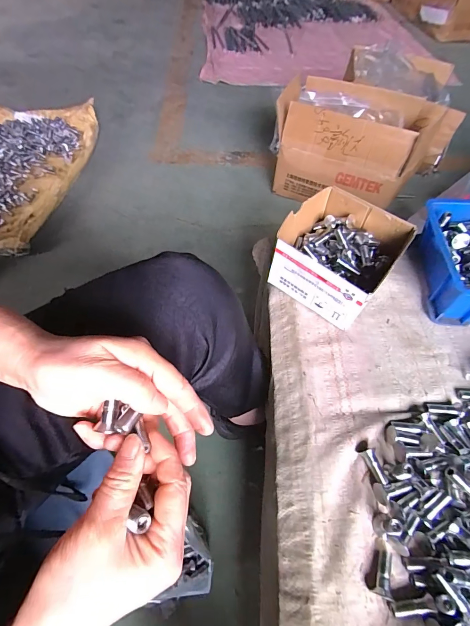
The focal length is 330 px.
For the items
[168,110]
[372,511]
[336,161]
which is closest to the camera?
[372,511]

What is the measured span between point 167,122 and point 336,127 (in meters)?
0.800

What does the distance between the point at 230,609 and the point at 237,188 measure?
109.1cm

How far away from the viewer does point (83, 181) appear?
1.099 m

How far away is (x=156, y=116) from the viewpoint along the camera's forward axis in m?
1.410

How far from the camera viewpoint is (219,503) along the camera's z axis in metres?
0.589

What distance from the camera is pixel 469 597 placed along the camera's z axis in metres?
0.276

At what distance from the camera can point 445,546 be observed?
295 mm

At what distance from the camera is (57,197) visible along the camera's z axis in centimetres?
99.7

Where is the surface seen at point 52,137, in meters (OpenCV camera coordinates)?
(-0.672, -0.644, 1.207)

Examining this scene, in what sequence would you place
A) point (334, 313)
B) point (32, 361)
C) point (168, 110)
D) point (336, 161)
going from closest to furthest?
1. point (32, 361)
2. point (334, 313)
3. point (336, 161)
4. point (168, 110)

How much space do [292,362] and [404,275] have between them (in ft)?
0.771

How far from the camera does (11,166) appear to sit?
111.3 cm

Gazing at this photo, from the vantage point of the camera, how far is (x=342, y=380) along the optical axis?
0.395 m

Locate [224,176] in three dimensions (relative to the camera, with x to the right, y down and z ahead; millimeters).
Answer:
(-37, -493, 1185)

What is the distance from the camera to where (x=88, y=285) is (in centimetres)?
32.9

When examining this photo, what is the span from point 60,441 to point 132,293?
7.14 inches

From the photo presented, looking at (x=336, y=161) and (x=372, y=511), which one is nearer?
(x=372, y=511)

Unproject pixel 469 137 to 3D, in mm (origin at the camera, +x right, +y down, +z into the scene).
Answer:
(1024, -765, 1433)

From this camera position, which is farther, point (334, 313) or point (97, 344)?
point (334, 313)

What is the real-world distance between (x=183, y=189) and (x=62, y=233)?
416 millimetres

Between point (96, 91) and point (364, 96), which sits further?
point (96, 91)

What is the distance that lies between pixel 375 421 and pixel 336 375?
6.4cm
